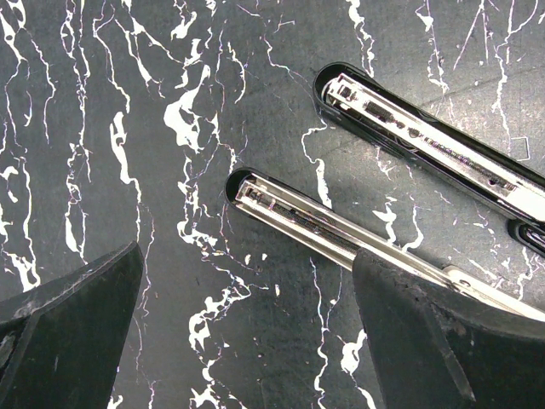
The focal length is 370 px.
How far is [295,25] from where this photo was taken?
233 millimetres

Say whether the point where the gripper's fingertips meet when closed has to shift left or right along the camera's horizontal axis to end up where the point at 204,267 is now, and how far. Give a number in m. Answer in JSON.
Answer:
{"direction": "left", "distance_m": 0.037}

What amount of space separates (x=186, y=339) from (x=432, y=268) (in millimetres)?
174

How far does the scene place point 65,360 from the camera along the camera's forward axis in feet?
0.282

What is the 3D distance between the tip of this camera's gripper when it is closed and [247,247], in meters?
0.102

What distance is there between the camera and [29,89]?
0.914ft

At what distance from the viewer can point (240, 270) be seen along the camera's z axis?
0.827ft

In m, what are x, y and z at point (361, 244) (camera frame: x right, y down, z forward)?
(0.053, 0.024, 0.224)

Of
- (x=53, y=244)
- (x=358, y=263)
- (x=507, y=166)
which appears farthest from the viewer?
(x=53, y=244)

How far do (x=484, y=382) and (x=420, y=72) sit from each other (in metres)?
0.194

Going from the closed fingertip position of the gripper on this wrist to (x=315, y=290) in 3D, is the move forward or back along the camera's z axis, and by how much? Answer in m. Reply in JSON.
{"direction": "forward", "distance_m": 0.094}

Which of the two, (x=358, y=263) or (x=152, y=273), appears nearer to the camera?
(x=358, y=263)

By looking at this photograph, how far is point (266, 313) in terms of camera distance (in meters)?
0.250

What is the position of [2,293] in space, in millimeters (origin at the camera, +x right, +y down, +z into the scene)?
(-232, 77, 299)

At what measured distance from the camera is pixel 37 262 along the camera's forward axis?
0.289 metres

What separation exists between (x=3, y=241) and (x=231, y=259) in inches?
7.98

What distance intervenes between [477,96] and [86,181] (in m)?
0.268

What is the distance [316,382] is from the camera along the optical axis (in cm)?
24.7

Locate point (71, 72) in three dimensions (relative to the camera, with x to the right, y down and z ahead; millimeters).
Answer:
(-152, -100, 269)

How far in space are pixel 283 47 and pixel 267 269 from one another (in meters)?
0.145

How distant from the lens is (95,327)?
10.3 cm

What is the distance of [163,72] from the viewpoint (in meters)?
0.254

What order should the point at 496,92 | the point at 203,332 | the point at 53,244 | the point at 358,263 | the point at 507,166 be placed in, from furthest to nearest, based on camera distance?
the point at 53,244 > the point at 203,332 > the point at 496,92 > the point at 507,166 > the point at 358,263

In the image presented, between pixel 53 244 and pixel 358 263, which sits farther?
pixel 53 244

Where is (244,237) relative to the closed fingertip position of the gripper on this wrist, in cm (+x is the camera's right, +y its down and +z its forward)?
(-0.8, 0.3, 10.1)

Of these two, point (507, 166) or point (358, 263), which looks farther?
point (507, 166)

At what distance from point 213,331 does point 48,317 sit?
0.193 meters
